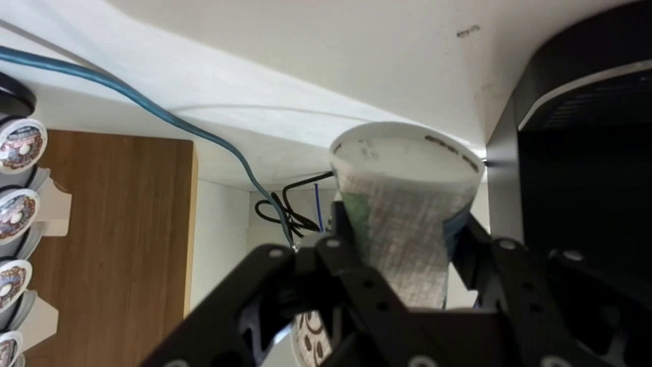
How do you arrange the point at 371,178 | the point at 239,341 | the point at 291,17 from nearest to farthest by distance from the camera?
1. the point at 239,341
2. the point at 371,178
3. the point at 291,17

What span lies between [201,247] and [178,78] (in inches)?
25.27

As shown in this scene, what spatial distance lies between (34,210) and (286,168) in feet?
1.42

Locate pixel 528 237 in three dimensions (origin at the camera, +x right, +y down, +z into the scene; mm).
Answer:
(166, 44, 310)

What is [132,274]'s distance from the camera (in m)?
0.45

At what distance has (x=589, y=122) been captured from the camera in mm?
293

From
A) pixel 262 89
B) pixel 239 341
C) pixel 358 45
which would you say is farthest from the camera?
pixel 262 89

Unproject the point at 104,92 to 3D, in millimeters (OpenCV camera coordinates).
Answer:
(-204, -84, 341)

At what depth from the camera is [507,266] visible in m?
0.11

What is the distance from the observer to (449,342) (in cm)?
8.5

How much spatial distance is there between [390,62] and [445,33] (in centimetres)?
5.0

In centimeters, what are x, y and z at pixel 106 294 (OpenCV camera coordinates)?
(-26.6, 13.2, 44.8)

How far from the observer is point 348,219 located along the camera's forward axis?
0.484ft

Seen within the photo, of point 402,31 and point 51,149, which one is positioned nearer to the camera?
point 402,31

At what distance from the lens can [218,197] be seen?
3.102 feet

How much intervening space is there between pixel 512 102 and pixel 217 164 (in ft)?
1.69

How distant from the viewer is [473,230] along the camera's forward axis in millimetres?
139

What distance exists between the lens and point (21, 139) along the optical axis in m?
0.31

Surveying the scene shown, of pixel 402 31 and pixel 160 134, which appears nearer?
pixel 402 31

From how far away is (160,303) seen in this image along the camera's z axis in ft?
1.50

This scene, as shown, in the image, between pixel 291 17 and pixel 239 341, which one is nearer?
pixel 239 341

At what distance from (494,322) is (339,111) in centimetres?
32.5

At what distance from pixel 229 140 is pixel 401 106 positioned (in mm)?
253
